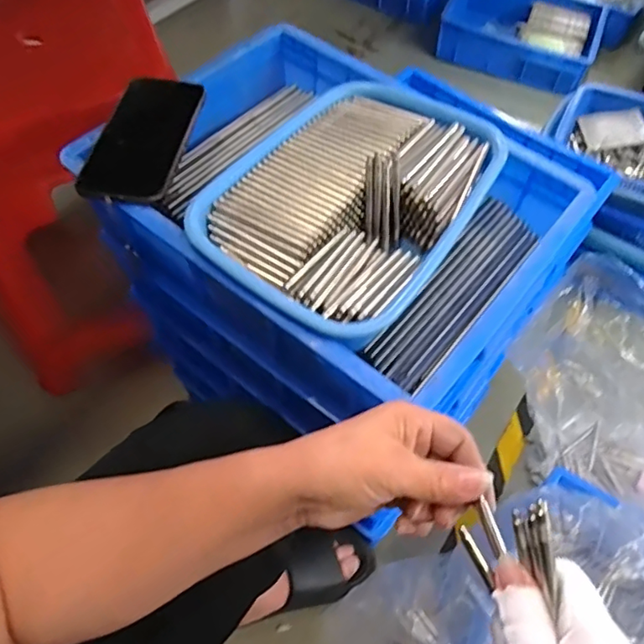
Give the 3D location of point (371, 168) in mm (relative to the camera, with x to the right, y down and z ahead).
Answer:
(46, -141, 496)

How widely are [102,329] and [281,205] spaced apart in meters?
0.471

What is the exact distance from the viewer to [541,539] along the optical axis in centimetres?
27.7

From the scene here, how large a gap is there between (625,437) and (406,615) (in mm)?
495

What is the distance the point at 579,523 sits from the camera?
64.2 cm

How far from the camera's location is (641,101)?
0.960 meters

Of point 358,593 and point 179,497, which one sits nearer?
point 179,497

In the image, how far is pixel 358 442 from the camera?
12.47 inches

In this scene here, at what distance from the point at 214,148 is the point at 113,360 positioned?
46.9cm

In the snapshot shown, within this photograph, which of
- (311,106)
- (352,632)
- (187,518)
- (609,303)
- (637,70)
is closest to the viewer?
(187,518)

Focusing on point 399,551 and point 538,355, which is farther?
point 538,355

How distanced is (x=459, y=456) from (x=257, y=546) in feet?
0.452

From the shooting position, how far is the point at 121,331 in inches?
34.33

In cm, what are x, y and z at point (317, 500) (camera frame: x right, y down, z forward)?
(-0.2, 10.3, 31.4)

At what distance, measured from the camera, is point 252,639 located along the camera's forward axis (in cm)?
74.2

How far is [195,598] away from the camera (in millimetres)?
408

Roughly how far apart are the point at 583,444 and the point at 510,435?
116mm

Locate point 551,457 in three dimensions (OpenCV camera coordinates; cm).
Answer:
(36.8, 21.7, 84.6)

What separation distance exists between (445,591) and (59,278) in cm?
96.9

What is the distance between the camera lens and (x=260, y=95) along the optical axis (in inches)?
25.86

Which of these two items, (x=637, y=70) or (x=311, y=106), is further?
(x=637, y=70)

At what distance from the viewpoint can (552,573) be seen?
10.87 inches

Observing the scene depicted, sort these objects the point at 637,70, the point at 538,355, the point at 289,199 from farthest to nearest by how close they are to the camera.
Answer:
the point at 637,70, the point at 538,355, the point at 289,199
